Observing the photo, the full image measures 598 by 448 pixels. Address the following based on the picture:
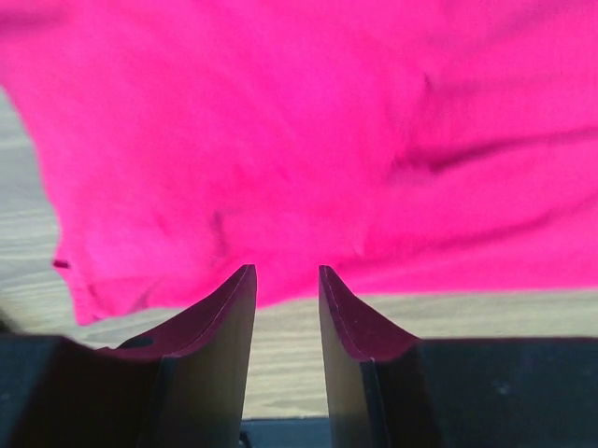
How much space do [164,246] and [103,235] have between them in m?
0.04

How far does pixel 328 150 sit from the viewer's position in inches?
7.84

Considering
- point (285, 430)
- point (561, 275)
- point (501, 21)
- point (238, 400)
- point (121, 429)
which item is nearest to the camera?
point (121, 429)

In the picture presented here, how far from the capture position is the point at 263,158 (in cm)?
20.4

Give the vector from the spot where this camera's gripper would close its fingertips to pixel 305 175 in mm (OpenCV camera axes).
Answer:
(8, -48, 57)

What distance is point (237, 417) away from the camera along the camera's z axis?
11.0 cm

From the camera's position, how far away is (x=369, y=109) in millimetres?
187

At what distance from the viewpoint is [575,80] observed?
173mm

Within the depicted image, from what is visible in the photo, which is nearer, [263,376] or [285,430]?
[263,376]

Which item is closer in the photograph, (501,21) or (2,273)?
(501,21)

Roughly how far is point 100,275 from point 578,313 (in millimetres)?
314

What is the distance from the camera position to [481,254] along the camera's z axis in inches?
8.74

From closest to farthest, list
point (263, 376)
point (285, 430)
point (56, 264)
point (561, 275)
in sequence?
point (561, 275)
point (56, 264)
point (263, 376)
point (285, 430)

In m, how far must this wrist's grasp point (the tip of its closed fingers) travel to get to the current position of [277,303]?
0.11

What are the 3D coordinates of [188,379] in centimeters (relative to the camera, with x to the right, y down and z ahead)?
(-2.0, 2.6, 6.3)

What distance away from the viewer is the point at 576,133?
185 mm

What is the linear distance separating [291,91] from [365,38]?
0.141ft

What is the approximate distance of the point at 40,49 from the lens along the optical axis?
0.18 meters

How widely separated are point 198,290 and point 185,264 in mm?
23

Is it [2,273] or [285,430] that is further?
[285,430]

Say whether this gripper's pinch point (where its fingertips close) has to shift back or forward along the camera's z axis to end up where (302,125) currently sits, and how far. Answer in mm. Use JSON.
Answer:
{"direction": "forward", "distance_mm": 45}

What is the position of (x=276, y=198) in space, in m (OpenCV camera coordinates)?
(-0.015, -0.018, 0.214)

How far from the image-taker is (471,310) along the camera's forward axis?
245 mm

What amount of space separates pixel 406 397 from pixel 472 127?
0.595 ft

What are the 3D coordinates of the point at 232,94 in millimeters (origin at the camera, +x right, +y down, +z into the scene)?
(-36, -69, 189)

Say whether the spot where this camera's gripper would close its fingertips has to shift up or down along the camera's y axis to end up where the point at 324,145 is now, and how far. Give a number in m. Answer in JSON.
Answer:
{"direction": "up", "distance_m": 0.064}
